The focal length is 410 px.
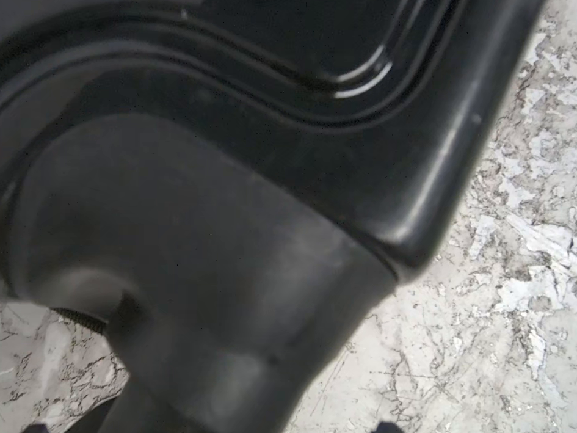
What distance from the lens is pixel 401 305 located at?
0.306 m

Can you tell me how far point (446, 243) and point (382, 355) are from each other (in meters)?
0.085

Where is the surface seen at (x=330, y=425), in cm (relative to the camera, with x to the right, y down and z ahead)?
(2.3, 12.9, 28.4)

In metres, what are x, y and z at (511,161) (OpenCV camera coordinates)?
(0.153, -0.038, 0.336)

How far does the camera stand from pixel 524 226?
0.329 metres

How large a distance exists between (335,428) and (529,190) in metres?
0.207

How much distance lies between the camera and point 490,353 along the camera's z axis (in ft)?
1.017

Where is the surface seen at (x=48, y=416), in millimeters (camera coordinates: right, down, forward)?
(-163, 128, 253)

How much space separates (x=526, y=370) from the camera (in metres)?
0.312

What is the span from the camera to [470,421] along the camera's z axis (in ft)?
0.985

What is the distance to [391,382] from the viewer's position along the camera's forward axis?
0.296 m

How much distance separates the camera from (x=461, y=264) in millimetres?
317

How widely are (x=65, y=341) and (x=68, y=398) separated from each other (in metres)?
0.035

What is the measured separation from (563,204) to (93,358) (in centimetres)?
34.4

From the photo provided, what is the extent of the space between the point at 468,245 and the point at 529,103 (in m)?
0.113

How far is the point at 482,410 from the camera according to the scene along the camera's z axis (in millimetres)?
303

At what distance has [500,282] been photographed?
12.58 inches

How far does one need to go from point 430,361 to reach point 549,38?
0.246 m
